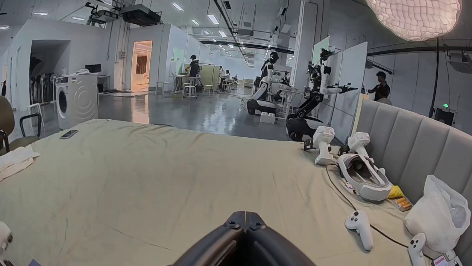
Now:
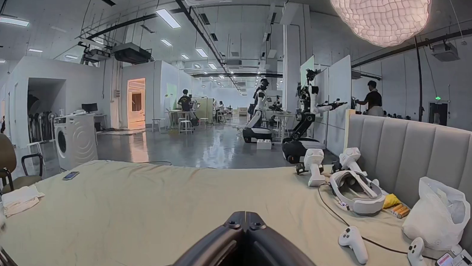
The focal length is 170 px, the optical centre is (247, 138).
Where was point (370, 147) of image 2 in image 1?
[380, 136]
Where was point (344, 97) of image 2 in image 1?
[355, 83]
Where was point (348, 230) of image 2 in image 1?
[356, 214]
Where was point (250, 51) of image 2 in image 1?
[263, 23]
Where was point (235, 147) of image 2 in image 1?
[237, 118]
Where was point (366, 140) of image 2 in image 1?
[377, 128]
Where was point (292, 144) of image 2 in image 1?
[297, 121]
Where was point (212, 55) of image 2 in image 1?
[223, 22]
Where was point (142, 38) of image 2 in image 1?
[152, 0]
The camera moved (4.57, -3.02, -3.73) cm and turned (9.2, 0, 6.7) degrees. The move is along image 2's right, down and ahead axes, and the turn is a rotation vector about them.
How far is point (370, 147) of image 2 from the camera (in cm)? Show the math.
Same point in image 1: (380, 136)
Lens distortion: too large to triangulate
Depth ≈ 76.7 cm
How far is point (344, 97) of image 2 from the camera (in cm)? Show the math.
Same point in image 1: (355, 83)
Lens distortion: too large to triangulate
Depth ≈ 249.0 cm
